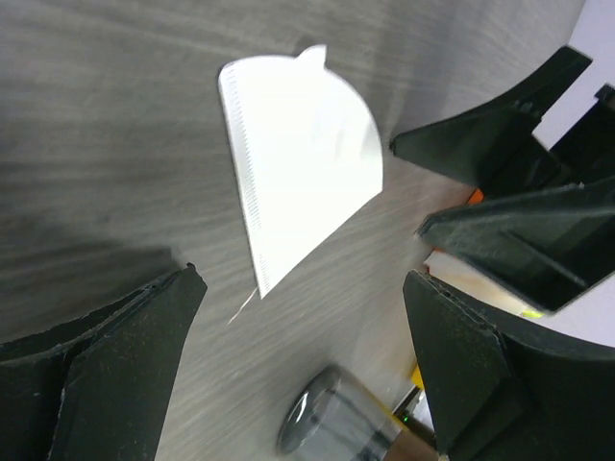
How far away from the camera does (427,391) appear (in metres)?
0.124

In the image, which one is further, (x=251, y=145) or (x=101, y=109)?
(x=251, y=145)

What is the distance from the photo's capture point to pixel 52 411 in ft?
0.215

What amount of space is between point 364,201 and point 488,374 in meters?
0.177

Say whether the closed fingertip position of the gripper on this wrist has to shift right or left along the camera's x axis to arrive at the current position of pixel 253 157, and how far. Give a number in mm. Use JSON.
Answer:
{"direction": "left", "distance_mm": 20}

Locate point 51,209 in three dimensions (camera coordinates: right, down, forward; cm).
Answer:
(-7.3, -0.6, 10.6)

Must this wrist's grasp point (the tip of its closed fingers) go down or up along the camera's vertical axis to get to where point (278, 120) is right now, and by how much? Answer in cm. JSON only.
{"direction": "up", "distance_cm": 6.6}

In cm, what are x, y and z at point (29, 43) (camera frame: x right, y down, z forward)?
(-6.6, -4.5, 8.9)

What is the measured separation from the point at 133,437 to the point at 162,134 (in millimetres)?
89

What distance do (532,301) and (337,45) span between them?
0.157 m

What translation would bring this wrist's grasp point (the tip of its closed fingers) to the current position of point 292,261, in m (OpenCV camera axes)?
(-0.006, -0.002, 0.063)

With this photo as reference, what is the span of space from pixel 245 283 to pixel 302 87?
9.6 cm

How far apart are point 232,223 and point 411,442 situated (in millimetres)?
219

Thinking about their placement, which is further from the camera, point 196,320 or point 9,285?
point 196,320

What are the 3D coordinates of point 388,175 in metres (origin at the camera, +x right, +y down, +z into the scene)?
(0.057, -0.041, 0.269)

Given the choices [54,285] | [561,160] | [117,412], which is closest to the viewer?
[117,412]

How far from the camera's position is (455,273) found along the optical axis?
40.4 cm

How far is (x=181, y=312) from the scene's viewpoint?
136mm

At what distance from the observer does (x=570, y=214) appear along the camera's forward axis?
0.160 m

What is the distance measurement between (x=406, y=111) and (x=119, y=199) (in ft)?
0.645

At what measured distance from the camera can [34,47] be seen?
89 millimetres

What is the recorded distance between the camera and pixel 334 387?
0.303 m

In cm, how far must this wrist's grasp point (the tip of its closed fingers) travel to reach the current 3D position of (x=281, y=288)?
6.8

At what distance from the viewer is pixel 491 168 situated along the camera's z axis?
0.259m

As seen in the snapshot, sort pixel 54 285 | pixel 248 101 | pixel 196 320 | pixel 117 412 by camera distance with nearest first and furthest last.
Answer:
pixel 117 412 < pixel 54 285 < pixel 248 101 < pixel 196 320

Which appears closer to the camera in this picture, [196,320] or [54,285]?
[54,285]

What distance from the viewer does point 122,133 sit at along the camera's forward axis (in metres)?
0.113
